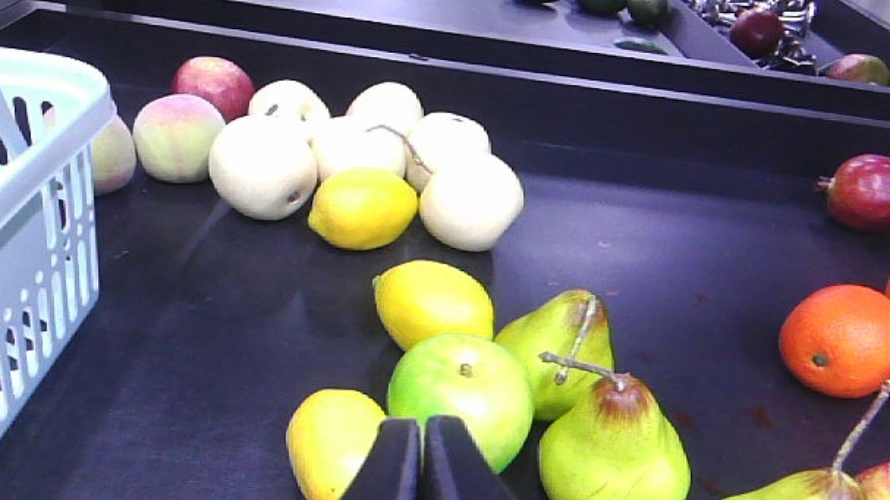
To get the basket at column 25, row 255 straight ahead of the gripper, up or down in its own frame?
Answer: down
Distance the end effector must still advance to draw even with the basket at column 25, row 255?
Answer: 25.1 centimetres
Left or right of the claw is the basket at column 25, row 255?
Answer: left
